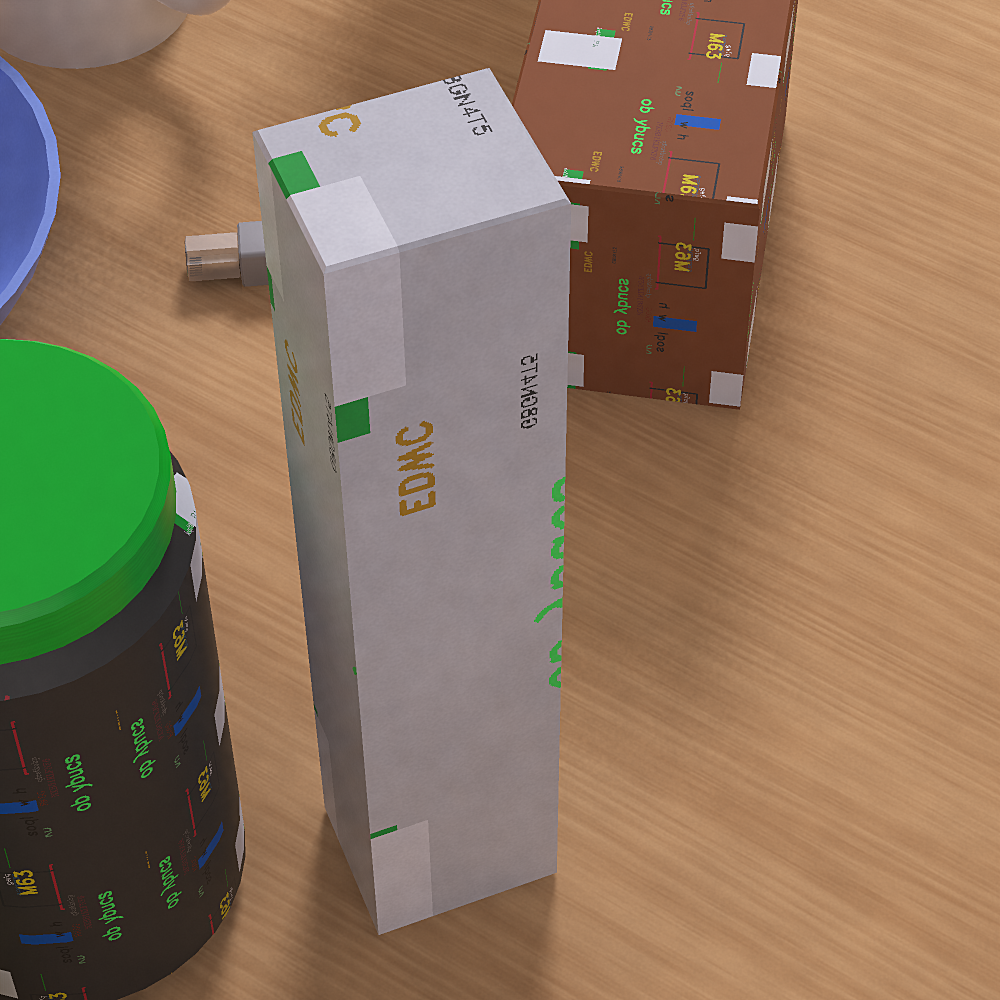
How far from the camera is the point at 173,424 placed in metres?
0.693

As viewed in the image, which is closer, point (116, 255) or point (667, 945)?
point (667, 945)

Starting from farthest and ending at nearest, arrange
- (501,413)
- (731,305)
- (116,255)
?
1. (116,255)
2. (731,305)
3. (501,413)

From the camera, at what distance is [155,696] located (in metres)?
0.508

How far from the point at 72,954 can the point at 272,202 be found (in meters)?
0.192

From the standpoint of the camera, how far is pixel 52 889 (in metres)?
0.535

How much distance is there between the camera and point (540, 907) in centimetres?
59.6

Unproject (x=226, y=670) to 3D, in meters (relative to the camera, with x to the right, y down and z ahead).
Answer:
(-0.068, 0.043, 0.640)

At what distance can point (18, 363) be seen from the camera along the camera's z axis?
0.510 m

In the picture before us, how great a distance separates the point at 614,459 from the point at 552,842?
0.131 m

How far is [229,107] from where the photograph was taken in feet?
2.540

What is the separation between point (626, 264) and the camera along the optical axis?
659mm

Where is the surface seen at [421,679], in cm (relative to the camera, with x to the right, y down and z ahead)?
(-1.6, 3.7, 52.2)

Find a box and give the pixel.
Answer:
(661,181)

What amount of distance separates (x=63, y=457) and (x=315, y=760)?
0.500 ft

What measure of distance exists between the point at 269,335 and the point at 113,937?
0.698ft

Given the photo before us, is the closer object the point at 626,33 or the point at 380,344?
the point at 380,344

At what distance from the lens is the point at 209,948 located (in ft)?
1.936
